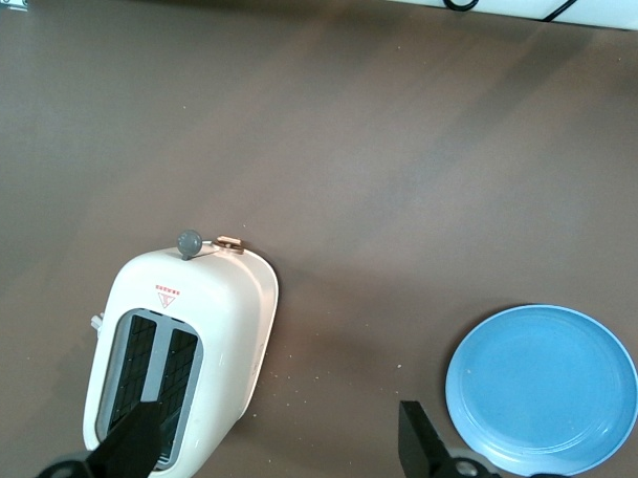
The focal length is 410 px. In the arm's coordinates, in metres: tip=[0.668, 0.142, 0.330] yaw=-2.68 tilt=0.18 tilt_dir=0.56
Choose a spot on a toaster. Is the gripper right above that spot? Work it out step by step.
Toaster: pixel (184, 324)
Spot straight below the gripper: (348, 277)
Error right in the image ~ -0.135 m
Error up in the image ~ -0.019 m
Image right, in the arm's axes = (cos(yaw), sin(yaw)) = (cos(-2.68), sin(-2.68)) = (-0.895, -0.445)
Image up, in the arm's axes = (-sin(yaw), cos(yaw)) = (0.445, -0.895)
Move = error right * image right + error up * image up = -0.135 * (-0.895, -0.445) + (-0.019) * (0.445, -0.895) = (0.112, 0.077) m
New position = tip + move = (0.668, 0.142) + (0.112, 0.077) = (0.780, 0.219) m
Length of the move = sqrt(0.112**2 + 0.077**2) = 0.136 m
Lined up (within 0.02 m)? 0.136 >= 0.02, so no
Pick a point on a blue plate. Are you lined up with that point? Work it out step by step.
Blue plate: pixel (544, 382)
Spot straight below the gripper: (348, 277)
Error right in the image ~ 0.226 m
Error up in the image ~ -0.121 m
Image right, in the arm's axes = (cos(yaw), sin(yaw)) = (cos(-2.68), sin(-2.68)) = (-0.895, -0.445)
Image up, in the arm's axes = (-sin(yaw), cos(yaw)) = (0.445, -0.895)
Move = error right * image right + error up * image up = 0.226 * (-0.895, -0.445) + (-0.121) * (0.445, -0.895) = (-0.256, 0.008) m
New position = tip + move = (0.668, 0.142) + (-0.256, 0.008) = (0.412, 0.150) m
Length of the move = sqrt((-0.256)**2 + 0.008**2) = 0.256 m
Lined up (within 0.02 m)? 0.256 >= 0.02, so no
